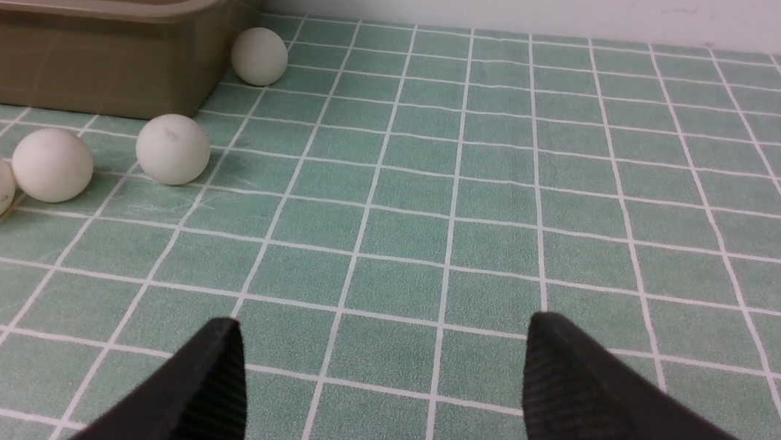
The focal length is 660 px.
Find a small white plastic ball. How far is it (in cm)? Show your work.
Position in the image: (172, 145)
Edges: (136, 149), (209, 149)
Span in the image = 209 - 136 = 73 px
Real span ≈ 3.9 cm
Distance from the camera = focal length · real span / span in the image = 660 · 3.9 / 73 = 35.3 cm
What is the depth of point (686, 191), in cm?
38.4
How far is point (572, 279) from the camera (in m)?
0.325
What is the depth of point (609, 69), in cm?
50.2
